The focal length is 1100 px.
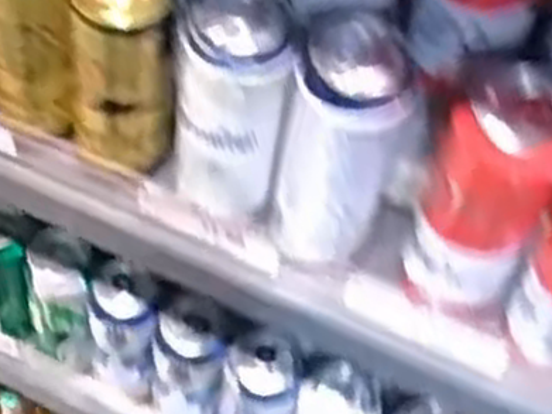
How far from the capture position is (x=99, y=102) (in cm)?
70.6

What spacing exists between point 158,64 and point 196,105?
0.138ft

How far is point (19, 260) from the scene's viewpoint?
3.159ft

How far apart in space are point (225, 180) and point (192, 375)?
0.279 metres

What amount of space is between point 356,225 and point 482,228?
0.074 metres

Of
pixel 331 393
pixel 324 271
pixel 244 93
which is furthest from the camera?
pixel 331 393

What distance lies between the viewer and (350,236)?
70.1 cm

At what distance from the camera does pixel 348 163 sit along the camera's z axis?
0.658 meters

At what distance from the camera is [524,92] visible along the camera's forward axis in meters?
0.628

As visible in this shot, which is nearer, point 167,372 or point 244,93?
point 244,93

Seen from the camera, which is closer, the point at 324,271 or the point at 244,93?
the point at 244,93

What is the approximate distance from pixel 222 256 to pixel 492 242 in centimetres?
17.3

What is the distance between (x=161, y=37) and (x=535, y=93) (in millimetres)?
213

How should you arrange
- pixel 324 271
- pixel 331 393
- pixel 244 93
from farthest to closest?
pixel 331 393 → pixel 324 271 → pixel 244 93

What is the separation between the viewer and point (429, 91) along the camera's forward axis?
70.5cm

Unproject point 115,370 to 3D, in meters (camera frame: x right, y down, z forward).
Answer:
(-0.149, 0.153, 1.016)

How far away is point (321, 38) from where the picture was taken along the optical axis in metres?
0.649

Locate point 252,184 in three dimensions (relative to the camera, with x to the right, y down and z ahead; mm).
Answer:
(-16, -14, 712)

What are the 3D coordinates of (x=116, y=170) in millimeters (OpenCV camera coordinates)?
(-108, -25, 747)

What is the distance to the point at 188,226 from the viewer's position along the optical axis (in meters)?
0.737

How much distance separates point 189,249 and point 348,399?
0.765ft

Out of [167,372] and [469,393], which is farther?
[167,372]

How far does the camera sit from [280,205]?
0.718m
